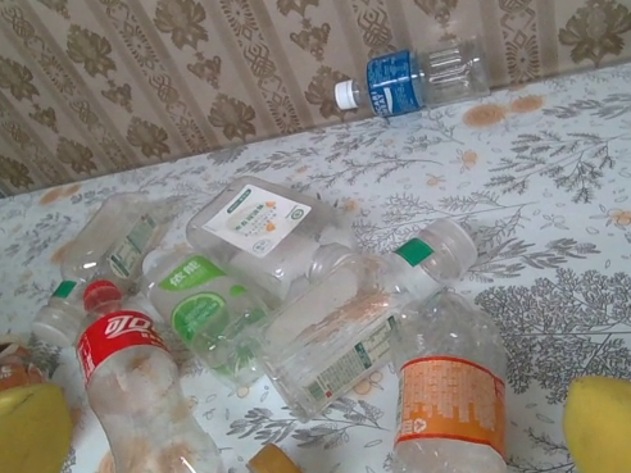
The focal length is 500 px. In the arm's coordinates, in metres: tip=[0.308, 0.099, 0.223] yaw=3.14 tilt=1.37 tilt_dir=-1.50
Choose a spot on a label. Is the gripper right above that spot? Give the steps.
Label: at (453, 399)
Going straight down, the gripper lands: below the picture
Offset right in the picture ≈ 0.016 m
Offset up in the picture ≈ 0.082 m
Picture right, in the arm's axes = (cos(yaw), sin(yaw)) = (cos(3.14), sin(3.14)) = (-1.000, 0.002)
Picture up, in the arm's axes = (-sin(yaw), cos(yaw)) = (-0.002, -1.000)
Move = offset right × picture right + offset up × picture up = 0.016 × (-1.000, 0.002) + 0.082 × (-0.002, -1.000) = (-0.016, -0.082) m
Target = tip + move = (0.308, 0.099) + (-0.016, -0.082) = (0.292, 0.017) m
Distance to move = √((-0.016)² + (-0.082)²) = 0.084 m
Lined up (within 0.02 m)? 0.084 ≥ 0.02, so no
